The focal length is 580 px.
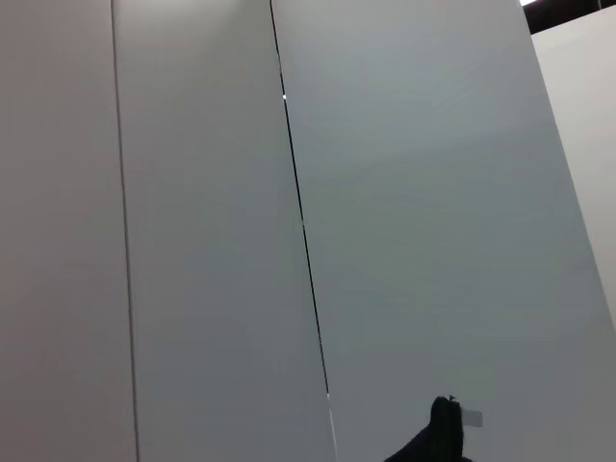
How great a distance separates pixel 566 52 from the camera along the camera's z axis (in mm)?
2026

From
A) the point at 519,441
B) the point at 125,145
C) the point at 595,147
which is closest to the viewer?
the point at 125,145

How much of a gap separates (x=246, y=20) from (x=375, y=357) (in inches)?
23.07

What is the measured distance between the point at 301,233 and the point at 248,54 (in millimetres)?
304

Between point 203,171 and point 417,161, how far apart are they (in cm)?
35.1

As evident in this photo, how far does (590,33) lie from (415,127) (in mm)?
1441

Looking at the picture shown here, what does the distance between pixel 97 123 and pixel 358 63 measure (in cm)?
54.2

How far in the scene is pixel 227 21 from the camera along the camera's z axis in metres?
0.92

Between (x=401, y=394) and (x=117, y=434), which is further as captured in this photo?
(x=401, y=394)

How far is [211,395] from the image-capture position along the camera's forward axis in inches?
25.13

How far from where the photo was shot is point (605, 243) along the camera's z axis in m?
1.86

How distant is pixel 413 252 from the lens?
883 millimetres

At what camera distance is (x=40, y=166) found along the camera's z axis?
50.4 cm

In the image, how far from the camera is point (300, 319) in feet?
2.89

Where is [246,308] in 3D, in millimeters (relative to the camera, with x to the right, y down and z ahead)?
(-70, 96, 751)

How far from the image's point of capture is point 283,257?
2.897ft

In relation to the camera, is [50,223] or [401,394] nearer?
[50,223]

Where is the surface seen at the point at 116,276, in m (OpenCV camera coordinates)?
(-0.174, 0.040, 0.554)

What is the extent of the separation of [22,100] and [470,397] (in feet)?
2.13

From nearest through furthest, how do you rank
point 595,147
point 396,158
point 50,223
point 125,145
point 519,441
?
point 50,223
point 125,145
point 519,441
point 396,158
point 595,147

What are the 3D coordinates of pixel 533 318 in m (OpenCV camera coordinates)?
(0.312, 0.114, 0.796)

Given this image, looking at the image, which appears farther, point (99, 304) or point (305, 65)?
point (305, 65)

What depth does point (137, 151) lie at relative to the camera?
62.8 centimetres
